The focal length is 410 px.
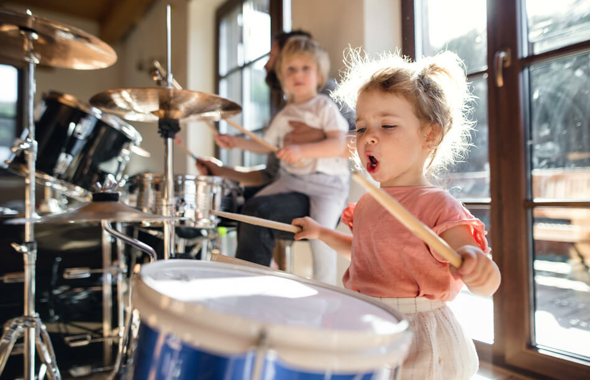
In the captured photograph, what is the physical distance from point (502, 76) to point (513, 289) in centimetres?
67

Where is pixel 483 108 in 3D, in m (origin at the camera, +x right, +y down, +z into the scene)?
(0.64, -0.27, 1.40)

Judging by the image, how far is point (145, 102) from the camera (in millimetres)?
1192

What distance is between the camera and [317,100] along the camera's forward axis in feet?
5.01

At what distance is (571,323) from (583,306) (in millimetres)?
66

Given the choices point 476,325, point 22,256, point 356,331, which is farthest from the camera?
point 22,256

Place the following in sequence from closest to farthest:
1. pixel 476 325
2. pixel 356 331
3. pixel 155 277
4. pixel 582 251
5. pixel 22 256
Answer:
pixel 356 331 → pixel 155 277 → pixel 582 251 → pixel 476 325 → pixel 22 256

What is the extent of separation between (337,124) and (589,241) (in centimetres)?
83

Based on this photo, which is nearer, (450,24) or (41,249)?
(450,24)

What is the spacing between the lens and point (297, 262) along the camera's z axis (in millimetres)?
2008

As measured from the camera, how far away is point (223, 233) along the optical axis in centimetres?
201

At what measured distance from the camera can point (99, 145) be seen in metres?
1.66

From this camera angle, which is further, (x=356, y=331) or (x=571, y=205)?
(x=571, y=205)

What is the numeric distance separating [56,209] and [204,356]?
2.06 meters

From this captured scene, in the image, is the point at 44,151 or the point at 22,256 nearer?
the point at 44,151

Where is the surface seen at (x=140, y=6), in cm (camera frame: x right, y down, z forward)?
(-143, -169, 381)

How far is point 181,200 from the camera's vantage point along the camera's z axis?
4.32 feet

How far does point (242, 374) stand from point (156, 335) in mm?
107

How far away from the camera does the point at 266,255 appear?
1359mm

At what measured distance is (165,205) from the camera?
4.01 feet

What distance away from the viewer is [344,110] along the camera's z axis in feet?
5.13

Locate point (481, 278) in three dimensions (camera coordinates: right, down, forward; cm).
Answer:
(24, 12, 54)

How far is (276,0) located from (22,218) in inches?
70.9
